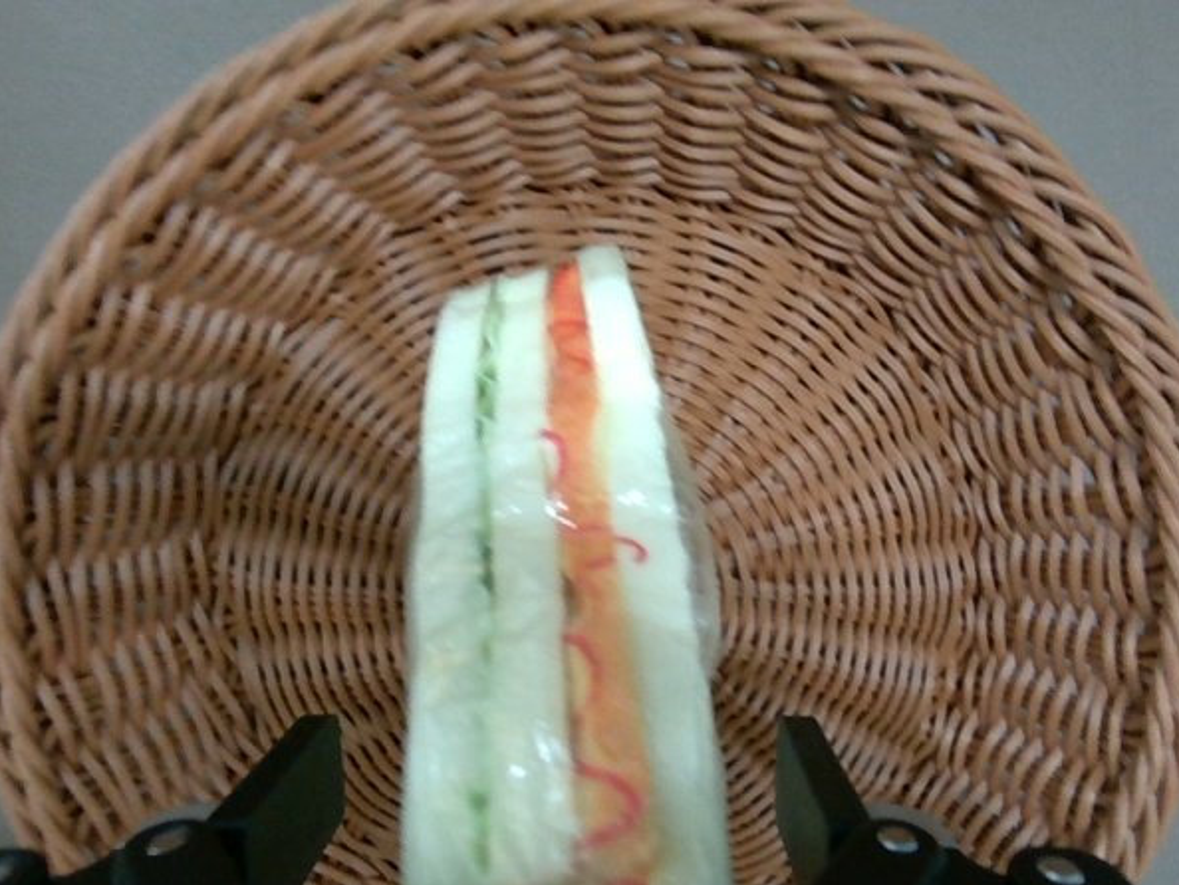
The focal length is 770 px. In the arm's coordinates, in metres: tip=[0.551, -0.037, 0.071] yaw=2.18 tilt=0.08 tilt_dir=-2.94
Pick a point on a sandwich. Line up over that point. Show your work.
Sandwich: at (558, 635)
Going straight down, the gripper lands at: (565, 733)
Offset right in the picture ~ 0.001 m
Offset up in the picture ~ 0.031 m
Picture right, in the arm's axes = (cos(yaw), sin(yaw)) = (cos(2.18), sin(2.18)) = (-0.572, 0.820)
Picture up, in the arm's axes = (-sin(yaw), cos(yaw)) = (-0.820, -0.572)
Move = offset right * picture right + offset up * picture up = 0.001 * (-0.572, 0.820) + 0.031 * (-0.820, -0.572) = (-0.026, -0.017) m
Target = tip + move = (0.551, -0.037) + (-0.026, -0.017) = (0.525, -0.054) m
Length of the move = sqrt((-0.026)**2 + (-0.017)**2) = 0.031 m
Lined up to begin with (within 0.02 m)? 0.031 >= 0.02, so no
